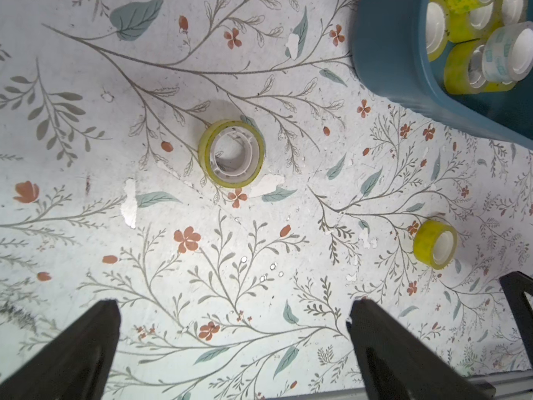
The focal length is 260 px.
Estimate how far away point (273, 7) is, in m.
0.180
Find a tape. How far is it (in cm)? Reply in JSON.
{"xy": [232, 143], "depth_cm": 18.6}
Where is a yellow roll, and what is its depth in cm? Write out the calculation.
Location: (437, 238)
Endpoints: (425, 264), (446, 224)
Size in pixels = √((446 - 425)² + (264 - 224)²) = 45 px
Real size ≈ 4.6 cm
Distance from the camera = focal length × real size / size in pixels = 260 × 4.6 / 45 = 26.6 cm
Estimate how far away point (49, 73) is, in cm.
14.0
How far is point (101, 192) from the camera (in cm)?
16.0
